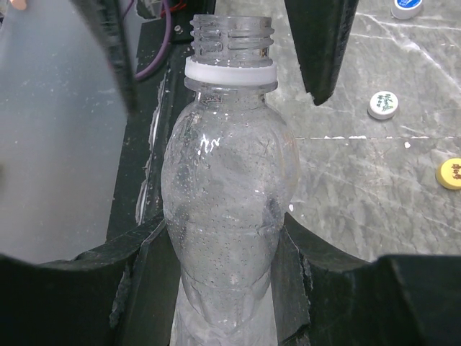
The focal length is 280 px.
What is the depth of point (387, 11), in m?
0.347
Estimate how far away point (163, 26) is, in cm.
45.2
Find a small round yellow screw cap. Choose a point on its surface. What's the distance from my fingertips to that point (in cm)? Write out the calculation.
Where the fingertips would meet: pixel (225, 206), depth ≈ 14.9 cm
Small round yellow screw cap: pixel (449, 172), depth ≈ 27.7 cm
Ahead = object depth - fingertip depth = 27.7 - 14.9 = 12.8 cm
Right of the fingertips ≈ 21.7 cm
Down from the fingertips ≈ -1.7 cm
Total distance = √(ahead² + right² + down²) = √(12.8² + 21.7² + (-1.7)²) = 25.3 cm
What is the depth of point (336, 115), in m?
0.336
